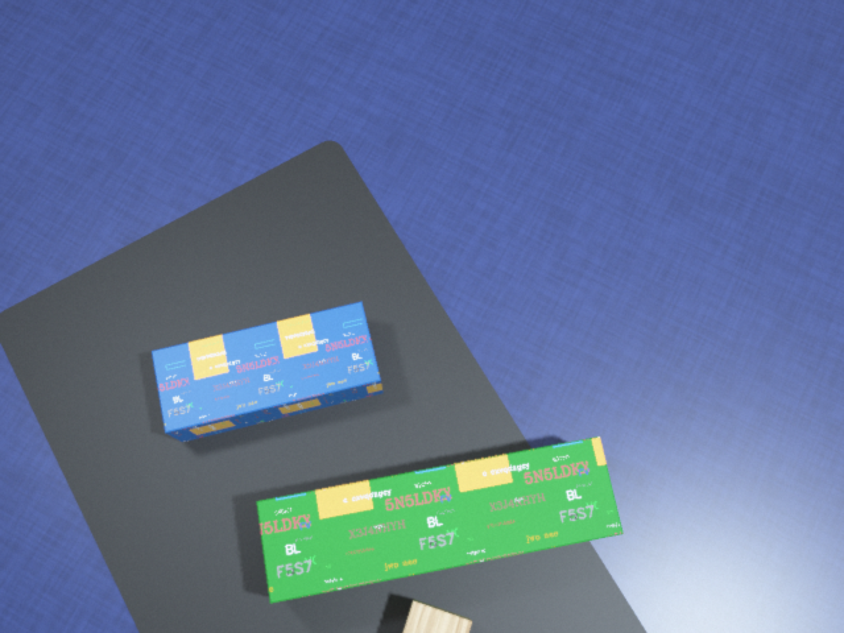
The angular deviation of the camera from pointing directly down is 16 deg.
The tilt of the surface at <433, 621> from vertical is 90 deg.
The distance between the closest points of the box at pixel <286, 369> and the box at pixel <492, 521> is 0.054 m.
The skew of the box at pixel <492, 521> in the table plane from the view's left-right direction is 11 deg.
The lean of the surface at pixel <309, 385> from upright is 90 deg.
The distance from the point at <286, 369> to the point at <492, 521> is 0.153 m.
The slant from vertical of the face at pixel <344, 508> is 90 deg.
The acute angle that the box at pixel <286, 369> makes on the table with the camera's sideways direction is 14 deg.
